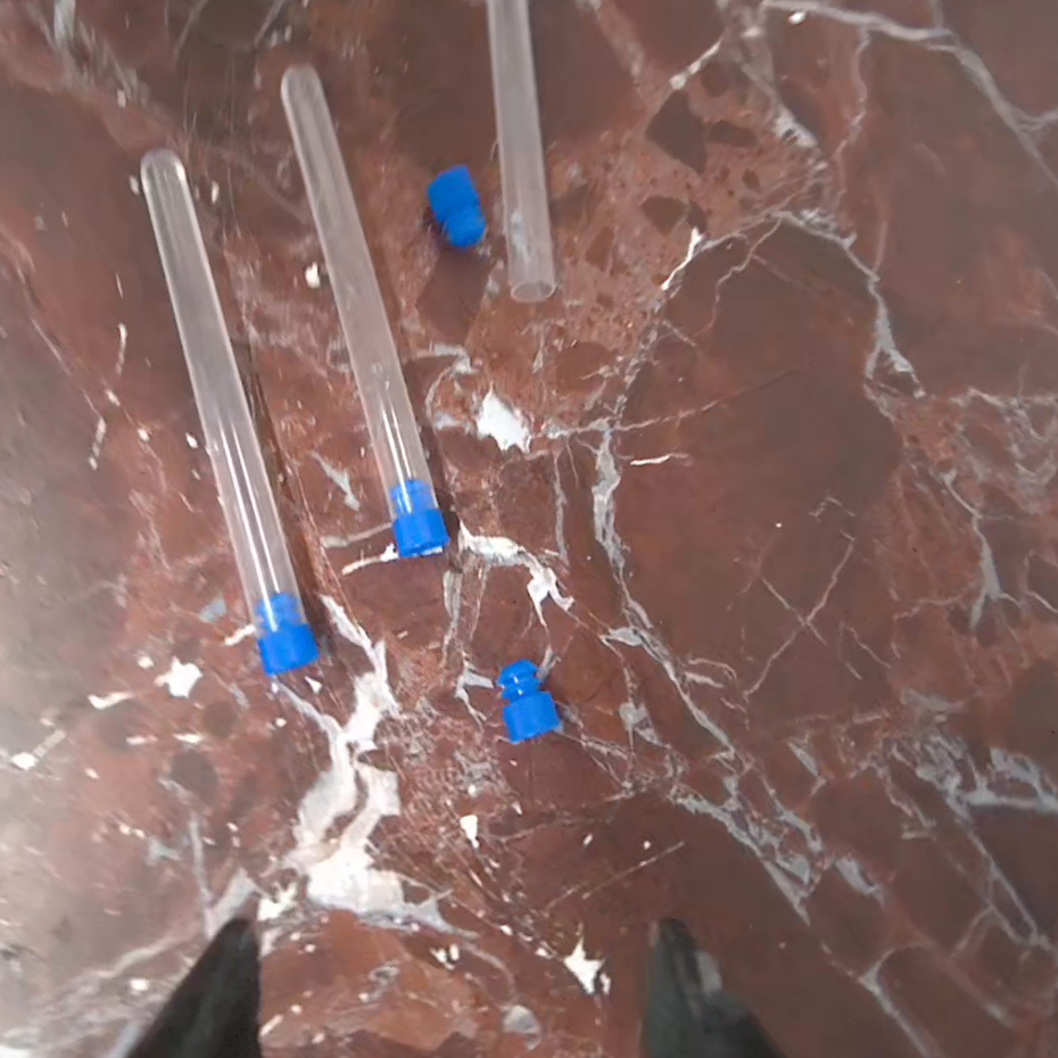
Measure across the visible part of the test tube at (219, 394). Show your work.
Real span ~ 16.0 cm
Endpoints: (154, 150), (293, 669)
Span in pixels = sqrt((293 - 154)**2 + (669 - 150)**2) = 537 px
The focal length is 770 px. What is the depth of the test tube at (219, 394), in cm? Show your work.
Depth = focal length * real span / span in pixels = 770 * 16.0 / 537 = 22.9 cm
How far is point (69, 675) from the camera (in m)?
0.223
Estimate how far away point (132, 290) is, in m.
0.248
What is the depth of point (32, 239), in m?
0.246
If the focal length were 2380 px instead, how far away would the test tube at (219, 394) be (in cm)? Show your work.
Depth = focal length * real span / span in pixels = 2380 * 16.0 / 537 = 70.9 cm
